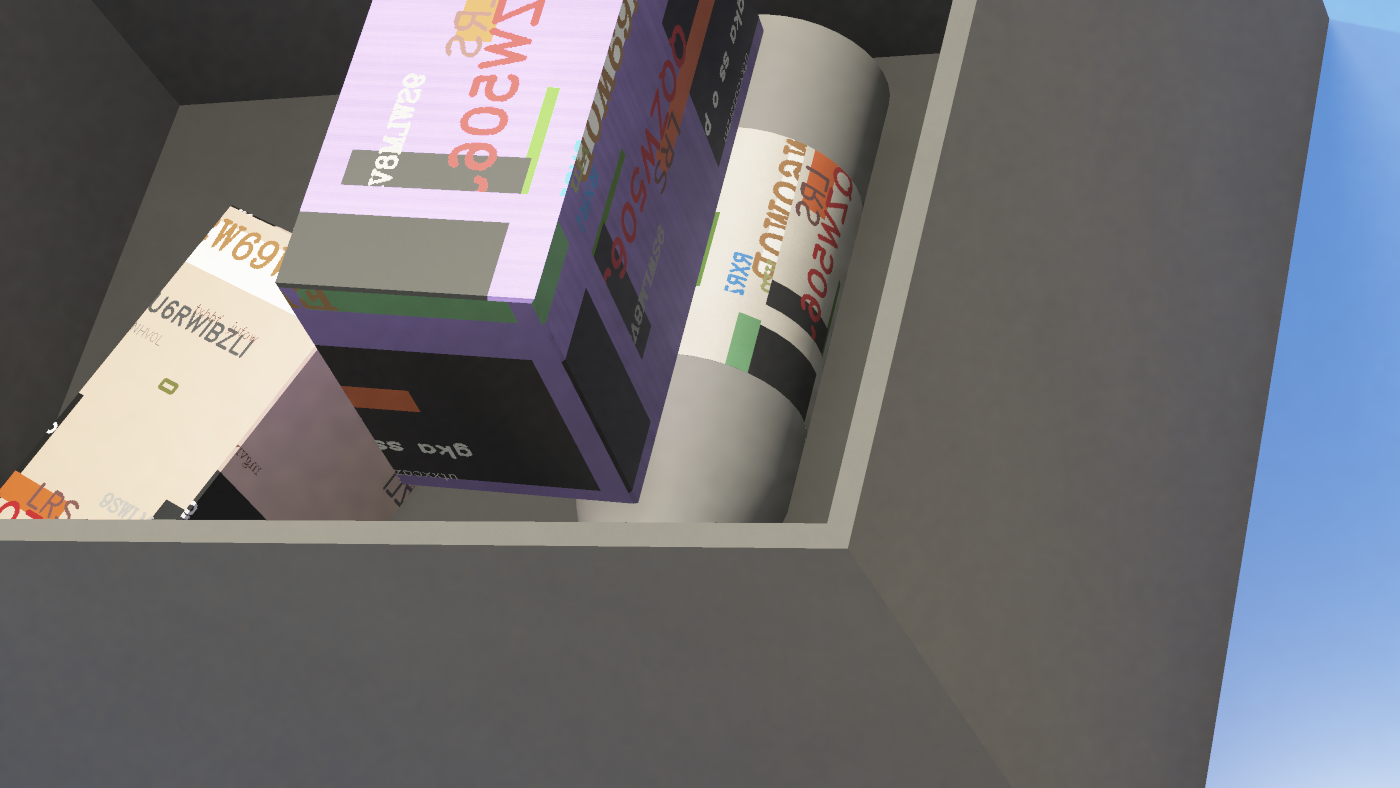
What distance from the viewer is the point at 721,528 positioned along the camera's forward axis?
560 millimetres

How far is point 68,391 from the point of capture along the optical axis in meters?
0.971

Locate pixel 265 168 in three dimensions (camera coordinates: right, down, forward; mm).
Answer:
(-143, -74, 993)

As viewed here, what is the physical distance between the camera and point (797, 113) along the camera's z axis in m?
0.839

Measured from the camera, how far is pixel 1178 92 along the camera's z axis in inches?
28.69

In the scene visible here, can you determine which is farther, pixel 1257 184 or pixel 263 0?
pixel 263 0

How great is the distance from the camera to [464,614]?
1.999 feet

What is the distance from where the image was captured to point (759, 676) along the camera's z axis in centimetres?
60.2

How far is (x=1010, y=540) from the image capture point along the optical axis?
0.621 metres

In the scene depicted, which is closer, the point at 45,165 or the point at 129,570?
the point at 129,570

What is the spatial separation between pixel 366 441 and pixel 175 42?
0.647 feet

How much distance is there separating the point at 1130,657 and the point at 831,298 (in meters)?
0.177

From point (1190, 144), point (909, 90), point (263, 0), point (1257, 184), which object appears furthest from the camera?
point (263, 0)

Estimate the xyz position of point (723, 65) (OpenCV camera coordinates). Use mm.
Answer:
(6, -89, 819)

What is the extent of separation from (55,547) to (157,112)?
0.411 m

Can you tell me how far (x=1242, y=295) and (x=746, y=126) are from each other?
149mm

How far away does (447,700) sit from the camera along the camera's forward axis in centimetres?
65.0

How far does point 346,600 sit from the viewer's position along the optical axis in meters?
0.617

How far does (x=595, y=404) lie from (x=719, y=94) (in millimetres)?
117

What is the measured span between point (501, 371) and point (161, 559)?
13.3 cm

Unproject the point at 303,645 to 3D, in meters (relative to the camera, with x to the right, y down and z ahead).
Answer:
(-0.084, 0.054, 0.642)

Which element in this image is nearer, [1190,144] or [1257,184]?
[1190,144]

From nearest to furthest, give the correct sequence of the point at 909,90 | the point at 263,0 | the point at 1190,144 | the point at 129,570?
the point at 129,570 → the point at 1190,144 → the point at 909,90 → the point at 263,0
